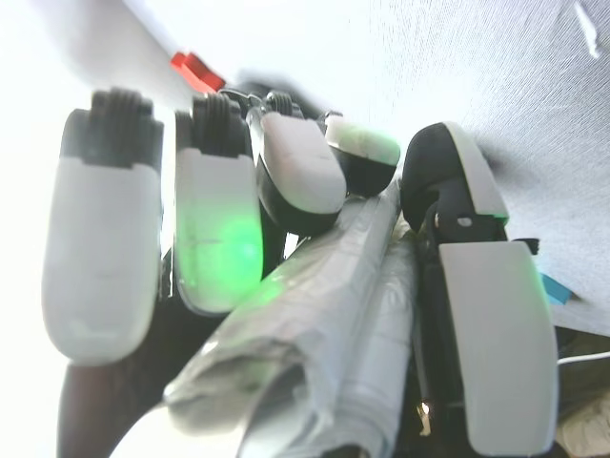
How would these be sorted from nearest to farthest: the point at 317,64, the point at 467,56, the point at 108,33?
the point at 467,56 → the point at 317,64 → the point at 108,33

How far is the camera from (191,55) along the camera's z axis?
30.3 centimetres

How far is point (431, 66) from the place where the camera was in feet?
0.459

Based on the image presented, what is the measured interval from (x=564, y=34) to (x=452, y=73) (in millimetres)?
49

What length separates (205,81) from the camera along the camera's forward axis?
31.3cm

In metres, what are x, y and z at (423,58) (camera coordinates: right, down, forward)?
(0.055, -0.087, 0.138)

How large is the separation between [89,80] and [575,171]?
0.444 meters

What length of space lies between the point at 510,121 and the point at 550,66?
0.039m

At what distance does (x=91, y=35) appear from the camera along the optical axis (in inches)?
11.64

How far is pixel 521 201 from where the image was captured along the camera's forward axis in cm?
19.7

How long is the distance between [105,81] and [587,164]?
441 millimetres

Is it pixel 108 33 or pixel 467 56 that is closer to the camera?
pixel 467 56

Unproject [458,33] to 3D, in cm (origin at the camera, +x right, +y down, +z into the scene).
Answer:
(6.0, -8.4, 11.5)

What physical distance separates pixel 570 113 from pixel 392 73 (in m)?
0.085

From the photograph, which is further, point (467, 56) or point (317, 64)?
point (317, 64)

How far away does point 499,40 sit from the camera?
0.107 meters

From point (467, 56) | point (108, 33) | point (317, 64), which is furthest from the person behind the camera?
point (108, 33)

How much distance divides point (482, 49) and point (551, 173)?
0.082m

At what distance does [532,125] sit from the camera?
134mm

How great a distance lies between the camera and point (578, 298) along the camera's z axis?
28.0 centimetres

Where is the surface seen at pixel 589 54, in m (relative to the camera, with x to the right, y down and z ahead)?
(0.092, -0.062, 0.091)

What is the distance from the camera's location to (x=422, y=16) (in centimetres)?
11.8
